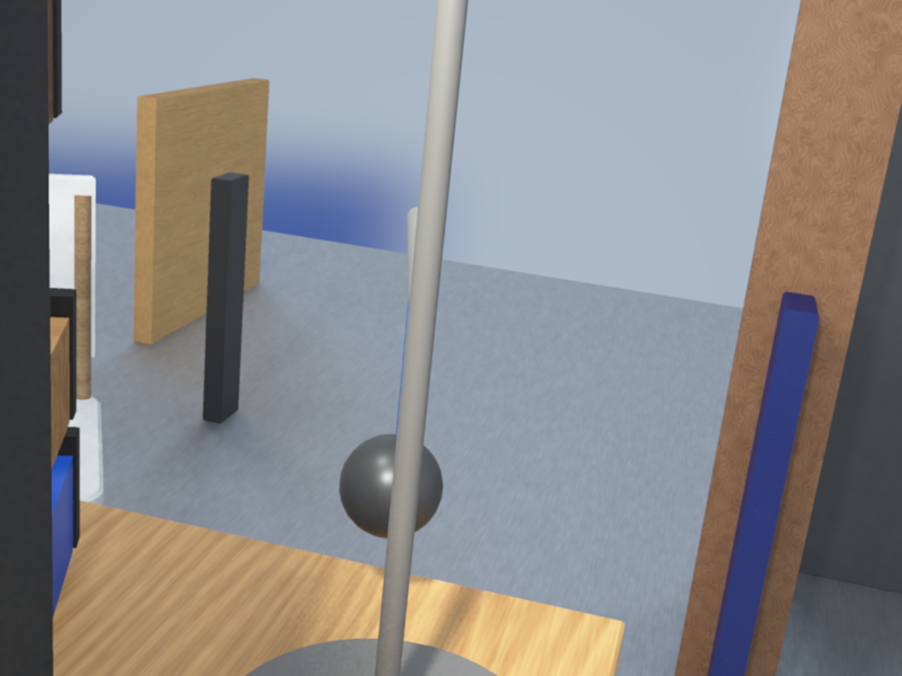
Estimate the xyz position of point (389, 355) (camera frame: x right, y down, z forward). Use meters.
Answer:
(-0.202, 0.058, 3.782)

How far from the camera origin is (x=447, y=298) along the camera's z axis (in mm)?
4499

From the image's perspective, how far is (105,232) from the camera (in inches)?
194.62

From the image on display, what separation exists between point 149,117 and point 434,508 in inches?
121.05

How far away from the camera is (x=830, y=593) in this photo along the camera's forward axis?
2.554m

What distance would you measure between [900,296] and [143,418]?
1.927m

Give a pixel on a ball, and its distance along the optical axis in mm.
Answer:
(376, 484), 565 mm

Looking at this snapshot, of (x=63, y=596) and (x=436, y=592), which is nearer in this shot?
(x=63, y=596)

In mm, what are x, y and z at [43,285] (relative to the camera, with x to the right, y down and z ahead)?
(-142, -19, 401)

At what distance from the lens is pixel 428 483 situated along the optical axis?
57.3cm

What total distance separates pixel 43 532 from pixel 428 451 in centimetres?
21.5

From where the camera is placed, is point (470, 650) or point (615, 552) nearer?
point (470, 650)

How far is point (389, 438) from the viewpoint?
0.582m

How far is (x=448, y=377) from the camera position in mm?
3639

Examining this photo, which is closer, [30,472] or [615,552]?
[30,472]

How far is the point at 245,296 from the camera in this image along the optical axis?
425.5 centimetres

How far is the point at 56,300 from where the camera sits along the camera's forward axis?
1.891 feet

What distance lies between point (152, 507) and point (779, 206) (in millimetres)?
1663
